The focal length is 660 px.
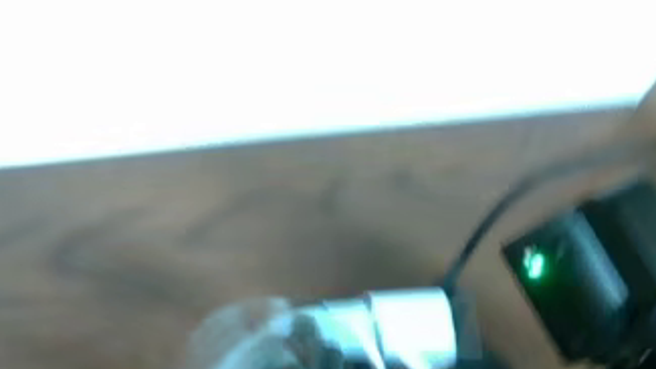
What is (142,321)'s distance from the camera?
1.563 feet

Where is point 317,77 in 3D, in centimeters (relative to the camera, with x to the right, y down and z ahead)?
(-1.0, -9.9, 62.2)

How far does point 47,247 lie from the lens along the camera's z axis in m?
0.49

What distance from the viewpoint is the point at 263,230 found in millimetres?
574

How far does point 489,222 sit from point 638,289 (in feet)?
1.37

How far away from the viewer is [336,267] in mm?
572

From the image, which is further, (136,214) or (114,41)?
(136,214)

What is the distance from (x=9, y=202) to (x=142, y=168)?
11.3cm

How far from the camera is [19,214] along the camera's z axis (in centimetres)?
50.5

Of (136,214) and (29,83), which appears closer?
(29,83)

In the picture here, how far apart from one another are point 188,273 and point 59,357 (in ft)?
0.39

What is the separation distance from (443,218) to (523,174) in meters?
0.15

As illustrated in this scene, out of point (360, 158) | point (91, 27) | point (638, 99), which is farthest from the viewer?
point (638, 99)

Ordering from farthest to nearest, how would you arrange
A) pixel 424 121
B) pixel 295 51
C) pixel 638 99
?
pixel 638 99
pixel 424 121
pixel 295 51

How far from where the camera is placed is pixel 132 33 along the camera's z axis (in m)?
0.50

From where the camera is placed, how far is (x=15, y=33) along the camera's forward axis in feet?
1.50

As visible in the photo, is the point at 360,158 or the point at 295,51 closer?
the point at 295,51

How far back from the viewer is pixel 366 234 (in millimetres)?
611

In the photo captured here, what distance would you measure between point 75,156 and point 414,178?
33.3 centimetres

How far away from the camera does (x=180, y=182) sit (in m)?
0.58

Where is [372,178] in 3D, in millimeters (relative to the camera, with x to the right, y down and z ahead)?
(44, -5, 668)

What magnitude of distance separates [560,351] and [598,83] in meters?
0.68

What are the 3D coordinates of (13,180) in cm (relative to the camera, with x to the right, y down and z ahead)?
(-25.4, -0.3, 52.5)
